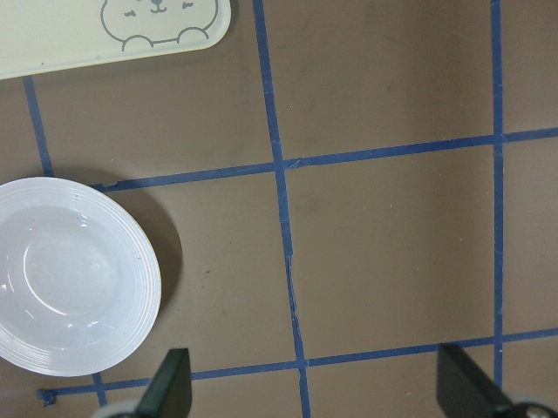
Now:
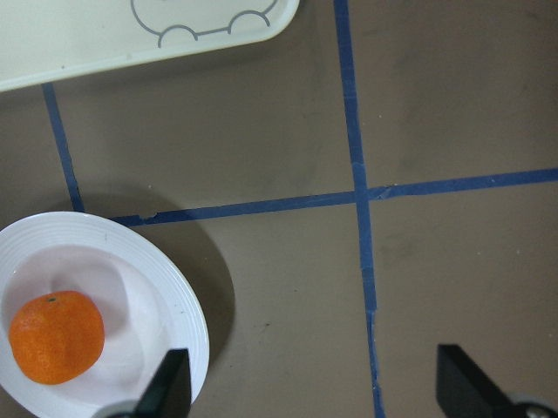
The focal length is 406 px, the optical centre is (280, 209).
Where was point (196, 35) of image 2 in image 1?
[152, 43]
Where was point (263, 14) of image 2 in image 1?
[204, 30]
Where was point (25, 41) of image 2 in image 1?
[11, 42]
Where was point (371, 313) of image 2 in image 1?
[289, 257]
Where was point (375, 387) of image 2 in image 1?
[293, 319]
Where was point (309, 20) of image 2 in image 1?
[237, 35]
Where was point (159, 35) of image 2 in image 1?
[123, 42]
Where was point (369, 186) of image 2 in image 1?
[284, 158]
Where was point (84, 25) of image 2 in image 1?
[61, 31]
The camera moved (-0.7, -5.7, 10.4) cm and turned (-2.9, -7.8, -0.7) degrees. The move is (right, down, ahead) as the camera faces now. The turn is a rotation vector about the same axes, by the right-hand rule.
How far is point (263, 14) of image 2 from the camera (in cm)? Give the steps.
Same point in image 1: (204, 30)
Lens distortion: small
With the camera's turn undone = (204, 30) rotated by (2.9, 7.8, 0.7) degrees = (261, 7)
Shift in y = 7 - 14 = -7 px, too small to triangulate
Estimated depth ~ 29.6 cm
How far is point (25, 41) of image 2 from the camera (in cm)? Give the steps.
Same point in image 1: (11, 42)
Lens distortion: small
With the camera's turn undone = (11, 42) rotated by (2.9, 7.8, 0.7) degrees = (82, 28)
Shift in x = 82 - 25 = 57 px
Pixels from centre = 82 - 280 = -198 px
Depth = (focal length * move right - pixels from centre * move ahead) / shift = (406 * (-0.7) - (-198) * 10.4) / 57 = (-284.2 - (-2059.2)) / 57 = 1775 / 57 = 31.1 cm
